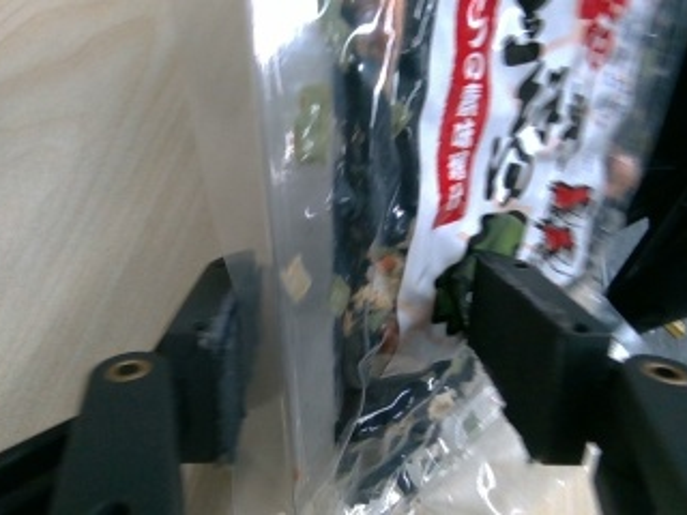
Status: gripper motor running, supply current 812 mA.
(1) Find the distance between the bag @ (406, 215) and the surface at (327, 155). I need it in m. Just the number.
Solution: 0.022
(2) camera to the surface at (327, 155) distance pls
I need it in m. Just the number.
Solution: 0.077
(3) How far away from the viewer does the surface at (254, 322) sit? I need it in m. Just the number.
Solution: 0.089
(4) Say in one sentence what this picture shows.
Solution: A black gripper is positioned around a transparent packet of dried food with a Japanese label on a pale wooden surface.
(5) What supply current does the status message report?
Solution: 812 mA
(6) I'd like the distance from the camera to the bag @ (406, 215). I need it in m. Just the number.
Solution: 0.091
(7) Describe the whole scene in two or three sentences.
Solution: A clear plastic packet of dried food, with dark pieces and small pale, green and orange bits, lies on a light wood-grain surface. Its white label has Japanese writing, a red strip and red pictures. Black gripper fingers reach in from the lower left and the right side.
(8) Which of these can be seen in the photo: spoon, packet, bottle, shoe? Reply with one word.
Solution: Packet
